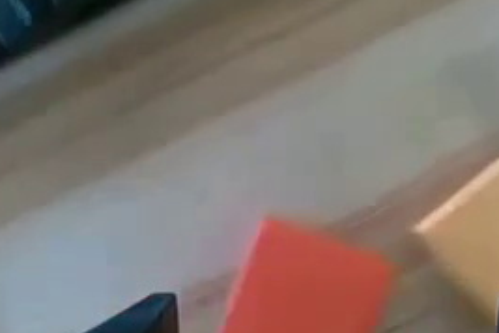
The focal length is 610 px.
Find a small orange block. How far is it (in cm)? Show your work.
Pixel: (313, 285)
Edge pixels: (240, 278), (375, 328)
Apparent size = sqrt((375 - 240)^2 + (328 - 278)^2) = 144 px
Real size ≈ 3.5 cm
Depth = focal length * real size / apparent size = 610 * 3.5 / 144 = 14.8 cm
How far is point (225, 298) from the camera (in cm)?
16.3
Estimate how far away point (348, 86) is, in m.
0.162
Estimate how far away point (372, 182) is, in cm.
16.1
